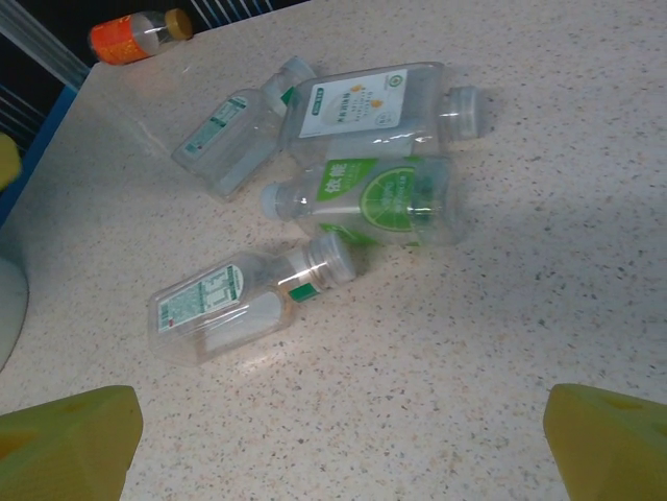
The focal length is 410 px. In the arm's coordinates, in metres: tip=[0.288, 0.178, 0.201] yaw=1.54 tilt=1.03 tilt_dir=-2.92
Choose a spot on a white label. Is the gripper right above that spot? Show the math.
White label: at (362, 103)
Where the gripper would land: (460, 454)
Error right in the picture ~ -0.032 m
Error up in the picture ~ 0.257 m
Picture right, in the arm's axes = (cos(yaw), sin(yaw)) = (cos(1.54), sin(1.54)) = (0.031, 1.000)
Picture up, in the arm's axes = (-sin(yaw), cos(yaw)) = (-1.000, 0.031)
Move = error right * picture right + error up * picture up = -0.032 * (0.031, 1.000) + 0.257 * (-1.000, 0.031) = (-0.258, -0.024) m
Goal = tip + move = (0.288, 0.178) + (-0.258, -0.024) = (0.030, 0.154) m
Distance to move = sqrt((-0.258)**2 + (-0.024)**2) = 0.259 m
Lined up (within 0.02 m)? 0.259 >= 0.02, so no
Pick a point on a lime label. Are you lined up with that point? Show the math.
Lime label: at (388, 193)
Where the gripper would land: (460, 454)
Error right in the picture ~ -0.016 m
Error up in the picture ~ 0.159 m
Picture right, in the arm's axes = (cos(yaw), sin(yaw)) = (cos(1.54), sin(1.54)) = (0.031, 1.000)
Picture up, in the arm's axes = (-sin(yaw), cos(yaw)) = (-1.000, 0.031)
Move = error right * picture right + error up * picture up = -0.016 * (0.031, 1.000) + 0.159 * (-1.000, 0.031) = (-0.159, -0.011) m
Goal = tip + move = (0.288, 0.178) + (-0.159, -0.011) = (0.129, 0.167) m
Distance to move = sqrt((-0.159)**2 + (-0.011)**2) = 0.159 m
Lined up (within 0.02 m)? 0.159 >= 0.02, so no
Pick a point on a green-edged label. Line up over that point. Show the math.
Green-edged label: at (306, 291)
Where the gripper would land: (460, 454)
Error right in the picture ~ -0.088 m
Error up in the picture ~ 0.108 m
Picture right, in the arm's axes = (cos(yaw), sin(yaw)) = (cos(1.54), sin(1.54)) = (0.031, 1.000)
Picture up, in the arm's axes = (-sin(yaw), cos(yaw)) = (-1.000, 0.031)
Move = error right * picture right + error up * picture up = -0.088 * (0.031, 1.000) + 0.108 * (-1.000, 0.031) = (-0.111, -0.085) m
Goal = tip + move = (0.288, 0.178) + (-0.111, -0.085) = (0.177, 0.093) m
Distance to move = sqrt((-0.111)**2 + (-0.085)**2) = 0.140 m
Lined up before the move (within 0.02 m)? 0.140 >= 0.02, so no
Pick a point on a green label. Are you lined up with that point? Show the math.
Green label: at (344, 174)
Where the gripper would land: (460, 454)
Error right in the picture ~ -0.048 m
Error up in the picture ~ 0.185 m
Picture right, in the arm's axes = (cos(yaw), sin(yaw)) = (cos(1.54), sin(1.54)) = (0.031, 1.000)
Picture up, in the arm's axes = (-sin(yaw), cos(yaw)) = (-1.000, 0.031)
Move = error right * picture right + error up * picture up = -0.048 * (0.031, 1.000) + 0.185 * (-1.000, 0.031) = (-0.186, -0.042) m
Goal = tip + move = (0.288, 0.178) + (-0.186, -0.042) = (0.102, 0.136) m
Distance to move = sqrt((-0.186)**2 + (-0.042)**2) = 0.191 m
Lined up (within 0.02 m)? 0.191 >= 0.02, so no
